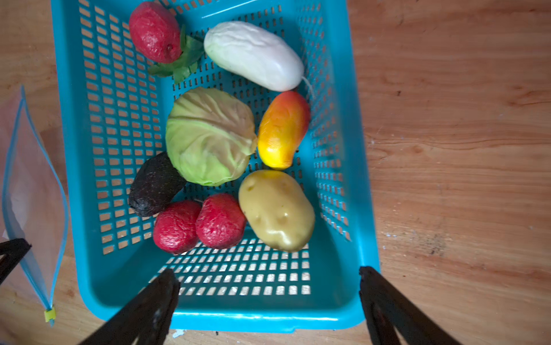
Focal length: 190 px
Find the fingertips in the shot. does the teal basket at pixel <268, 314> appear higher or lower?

lower

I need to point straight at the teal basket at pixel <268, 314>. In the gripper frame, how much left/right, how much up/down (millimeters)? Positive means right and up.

1, -71

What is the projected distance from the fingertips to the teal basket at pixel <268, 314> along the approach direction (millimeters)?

22

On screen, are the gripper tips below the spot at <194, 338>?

no

